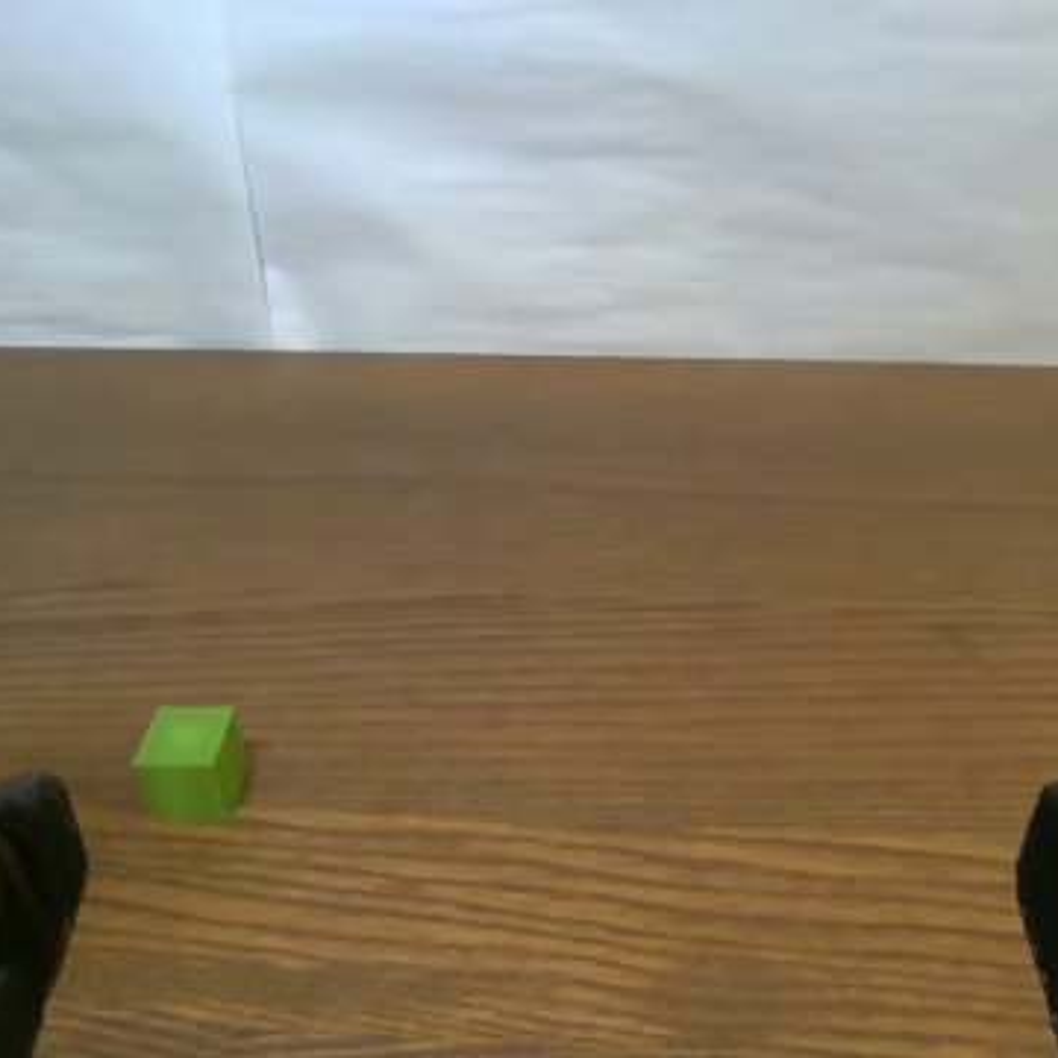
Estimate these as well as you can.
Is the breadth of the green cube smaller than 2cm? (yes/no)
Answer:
no
